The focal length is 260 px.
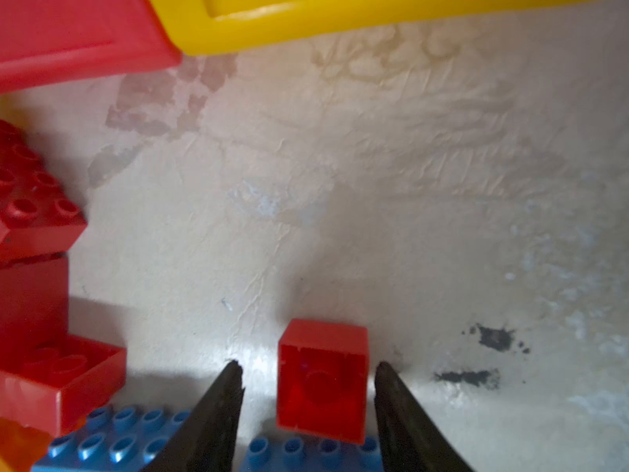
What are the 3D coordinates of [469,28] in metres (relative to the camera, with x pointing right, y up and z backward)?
(0.055, 0.070, -0.096)

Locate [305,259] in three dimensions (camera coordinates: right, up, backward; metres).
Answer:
(-0.004, -0.010, -0.114)

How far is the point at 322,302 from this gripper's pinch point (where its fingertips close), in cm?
3.1

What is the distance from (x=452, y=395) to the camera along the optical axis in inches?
4.33

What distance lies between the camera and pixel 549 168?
96 millimetres

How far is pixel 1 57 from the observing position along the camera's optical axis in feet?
0.293

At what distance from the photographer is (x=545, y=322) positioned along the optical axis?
0.102m

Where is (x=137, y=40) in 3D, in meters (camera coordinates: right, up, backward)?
(-0.055, 0.056, -0.080)

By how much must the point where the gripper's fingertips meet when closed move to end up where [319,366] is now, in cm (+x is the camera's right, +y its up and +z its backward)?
(0.5, 0.6, -0.1)

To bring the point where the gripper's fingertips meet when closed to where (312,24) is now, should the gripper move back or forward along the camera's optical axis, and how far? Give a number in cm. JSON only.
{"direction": "back", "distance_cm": 1.8}

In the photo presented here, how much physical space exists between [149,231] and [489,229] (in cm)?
14.6

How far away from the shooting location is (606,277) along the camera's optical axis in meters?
0.097

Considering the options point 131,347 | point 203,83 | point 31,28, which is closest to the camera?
point 31,28

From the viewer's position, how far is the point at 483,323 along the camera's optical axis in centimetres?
10.5

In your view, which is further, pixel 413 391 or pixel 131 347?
pixel 131 347

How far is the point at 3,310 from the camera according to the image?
11.3 cm

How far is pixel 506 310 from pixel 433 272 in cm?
3.0

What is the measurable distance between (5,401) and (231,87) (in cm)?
15.8

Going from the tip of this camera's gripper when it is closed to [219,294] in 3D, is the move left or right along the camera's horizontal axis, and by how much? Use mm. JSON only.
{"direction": "left", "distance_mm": 41}

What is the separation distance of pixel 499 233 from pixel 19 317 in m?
0.208

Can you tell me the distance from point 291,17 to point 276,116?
0.038 m

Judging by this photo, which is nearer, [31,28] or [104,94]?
[31,28]

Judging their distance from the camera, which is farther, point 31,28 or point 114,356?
point 114,356

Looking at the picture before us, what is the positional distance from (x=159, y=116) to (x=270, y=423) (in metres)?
0.142

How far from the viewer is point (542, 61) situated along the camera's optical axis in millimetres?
93

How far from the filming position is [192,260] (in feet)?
0.403

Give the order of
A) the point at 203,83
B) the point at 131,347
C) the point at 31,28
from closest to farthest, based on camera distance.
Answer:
the point at 31,28 < the point at 203,83 < the point at 131,347
